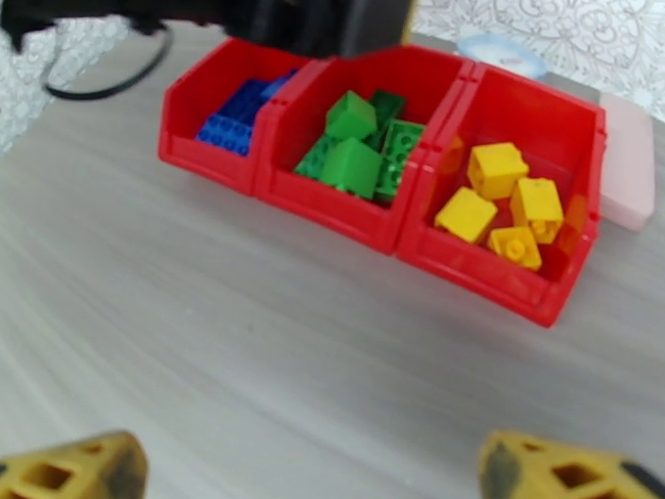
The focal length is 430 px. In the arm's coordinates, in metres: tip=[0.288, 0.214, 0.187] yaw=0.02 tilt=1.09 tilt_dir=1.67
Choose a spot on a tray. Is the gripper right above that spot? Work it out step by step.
Tray: pixel (351, 217)
Where the gripper would land: (367, 486)
Error right in the picture: about 0.000 m
Error up in the picture: about 0.176 m
Picture right, in the arm's axes = (cos(yaw), sin(yaw)) = (cos(0.02), sin(0.02)) = (1.000, 0.020)
Picture up, in the arm's axes = (-sin(yaw), cos(yaw)) = (-0.020, 1.000)
Move = error right * picture right + error up * picture up = 0.000 * (1.000, 0.020) + 0.176 * (-0.020, 1.000) = (-0.004, 0.176) m
New position = tip + move = (0.288, 0.214) + (-0.004, 0.176) = (0.284, 0.390) m
Distance to move = sqrt((-0.004)^2 + 0.176^2) = 0.176 m
Lined up (within 0.02 m)? 0.176 >= 0.02, so no
